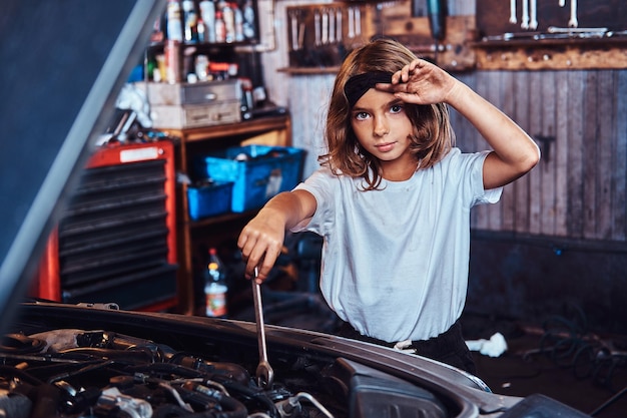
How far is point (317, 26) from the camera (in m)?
5.090
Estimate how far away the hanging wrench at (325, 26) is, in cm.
505.7
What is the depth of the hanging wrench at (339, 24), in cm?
500.8
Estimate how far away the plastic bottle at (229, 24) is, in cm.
507.8
